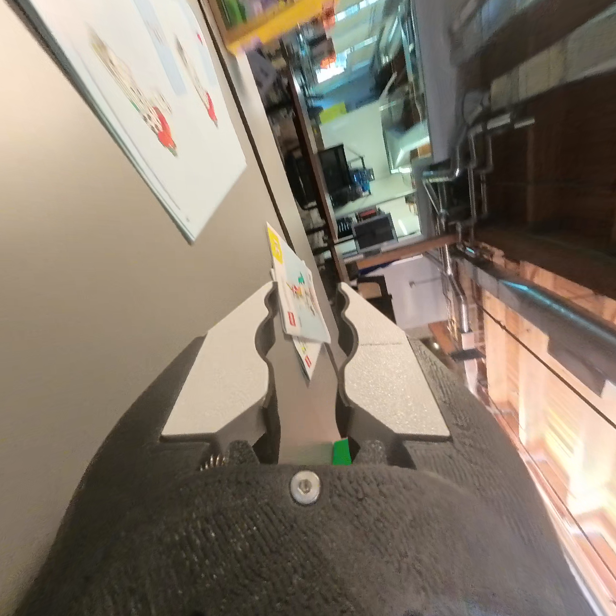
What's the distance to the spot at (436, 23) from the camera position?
3.55 metres.
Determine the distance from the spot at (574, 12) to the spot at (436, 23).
2.05 metres.
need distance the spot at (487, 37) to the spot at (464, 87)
0.98 metres.
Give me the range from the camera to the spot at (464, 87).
3.74 metres.
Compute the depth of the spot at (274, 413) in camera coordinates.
0.19 metres.
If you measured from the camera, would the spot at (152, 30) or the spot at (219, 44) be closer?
The spot at (152, 30).
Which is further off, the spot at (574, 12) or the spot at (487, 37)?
The spot at (487, 37).
